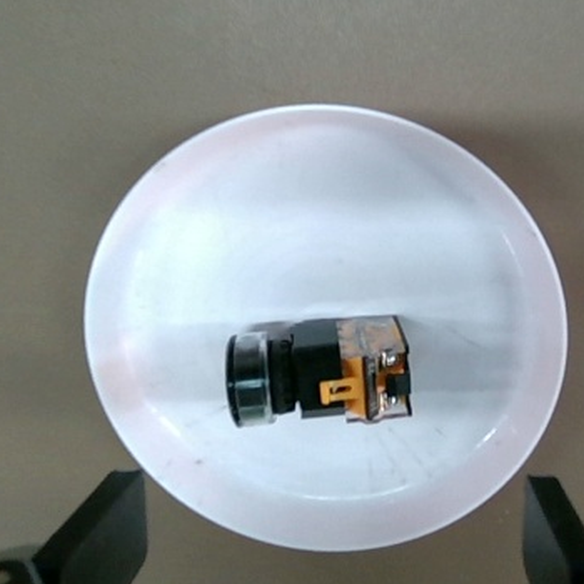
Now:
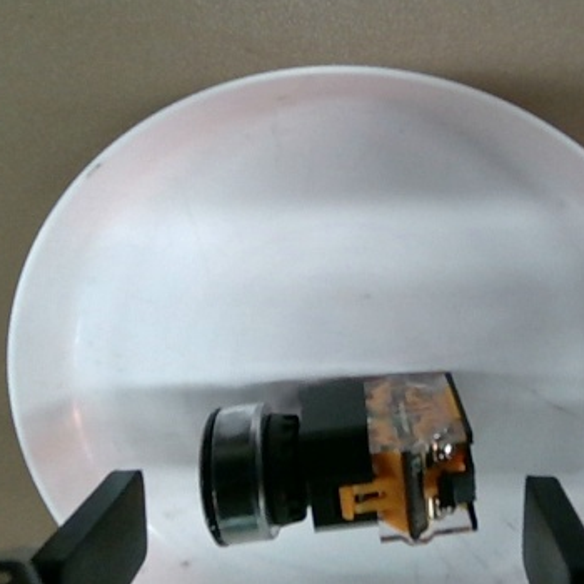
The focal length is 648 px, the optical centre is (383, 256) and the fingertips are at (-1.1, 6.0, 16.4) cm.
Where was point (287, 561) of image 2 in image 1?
[275, 458]
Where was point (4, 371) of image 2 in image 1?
[81, 310]
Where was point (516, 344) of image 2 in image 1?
[441, 297]
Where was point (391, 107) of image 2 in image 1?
[359, 133]
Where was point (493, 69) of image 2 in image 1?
[427, 109]
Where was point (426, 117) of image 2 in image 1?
[382, 141]
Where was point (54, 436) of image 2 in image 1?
[112, 358]
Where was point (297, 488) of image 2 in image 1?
[291, 384]
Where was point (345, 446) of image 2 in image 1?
[324, 354]
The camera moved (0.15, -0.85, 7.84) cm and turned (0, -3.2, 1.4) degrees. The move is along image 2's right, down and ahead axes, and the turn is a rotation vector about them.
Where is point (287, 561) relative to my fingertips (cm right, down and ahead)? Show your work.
Match in image 1: (275, 458)
Lens distortion: small
Corrected for the turn = (275, 458) rotated by (0, 3.2, -1.4) degrees = (317, 459)
Shift in y = 459 − 561 = -102 px
Pixels from centre = 459 − 256 = 203 px
Depth = (focal length × move down − pixels from centre × move ahead) / shift = (648 × (-0.85) − 203 × 7.84) / (-102) = (-550.8 − 1591.52) / (-102) = -2142.32 / (-102) = 21.0 cm
Right of the camera = (x − centre x) × depth / focal length = (287 − 383) × 21.0 / 648 = -3.1 cm
Down from the camera = (y − centre y) × depth / focal length = (561 − 256) × 21.0 / 648 = 9.9 cm
From the fingertips = (right, down, depth) − fingertips = (-3.1, 9.9, 21.0) − (-1.1, 6.0, 16.4) = (-2.0, 3.9, 4.6) cm
Between the fingers? no
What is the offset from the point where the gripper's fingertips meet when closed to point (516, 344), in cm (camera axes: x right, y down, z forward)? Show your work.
Match in image 1: (441, 297)
Lens distortion: small
Corrected for the turn = (441, 297) rotated by (0, 3.2, -1.4) degrees = (479, 295)
Shift in y = 295 − 344 = -49 px
Pixels from centre = 295 − 256 = 39 px
Depth = (focal length × move down − pixels from centre × move ahead) / shift = (648 × (-0.85) − 39 × 7.84) / (-49) = (-550.8 − 305.76) / (-49) = -856.56 / (-49) = 17.5 cm
Right of the camera = (x − centre x) × depth / focal length = (516 − 383) × 17.5 / 648 = 3.6 cm
Down from the camera = (y − centre y) × depth / focal length = (344 − 256) × 17.5 / 648 = 2.4 cm
From the fingertips = (right, down, depth) − fingertips = (3.6, 2.4, 17.5) − (-1.1, 6.0, 16.4) = (4.7, -3.6, 1.1) cm
Between the fingers? no
